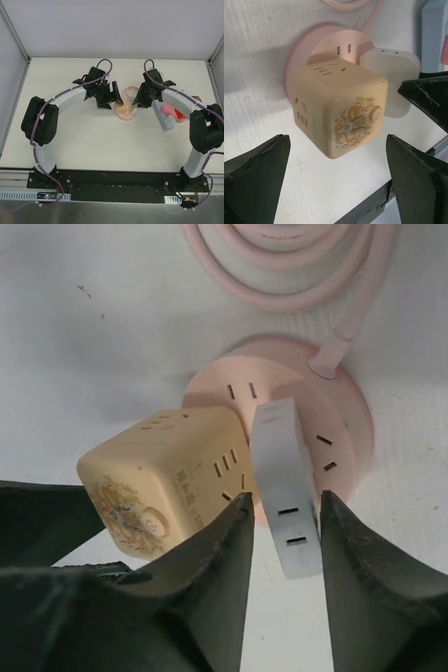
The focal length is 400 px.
> Which is nearer in depth, the flat white plug at pixel x=284, y=457 or the round pink socket at pixel x=345, y=415?
flat white plug
> By how much does the camera's distance to point x=57, y=450 exceed its distance to point x=432, y=436, in millimeters? Number only.
200
> Between the cream cube adapter at pixel x=160, y=480 and the flat white plug at pixel x=284, y=457, what's the distance, in millimeters? Number only.
50
> Measured from the camera, is point x=88, y=291 farther than point x=357, y=365?
Yes
> What's the distance from my viewpoint to the cream cube adapter at pixel x=160, y=480, in millimeters? Number only.
159
> How far away does point x=64, y=522 sit from the point where this was shot, in millimeters? Number only.
233
